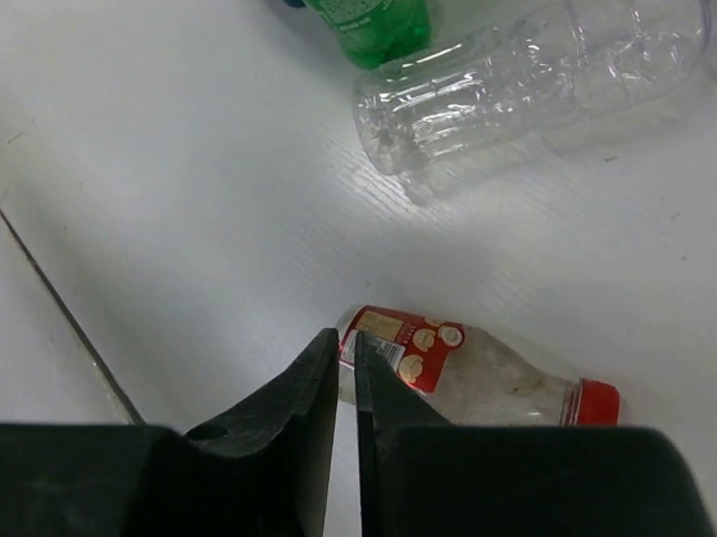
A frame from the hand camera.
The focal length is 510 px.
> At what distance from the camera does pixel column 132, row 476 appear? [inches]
Pixel column 132, row 476 appears at a camera distance of 1.5 in.
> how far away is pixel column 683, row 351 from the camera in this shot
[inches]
Pixel column 683, row 351 lies at roughly 9.8 in from the camera.
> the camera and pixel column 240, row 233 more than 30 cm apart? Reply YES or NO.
YES.
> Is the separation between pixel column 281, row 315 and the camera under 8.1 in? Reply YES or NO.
NO.
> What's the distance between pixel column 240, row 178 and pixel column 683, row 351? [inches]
Straight-line distance, pixel column 240, row 178 to pixel column 683, row 351: 12.2 in.
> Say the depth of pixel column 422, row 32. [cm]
The distance between the lens and pixel column 422, row 32 is 32.3 cm.
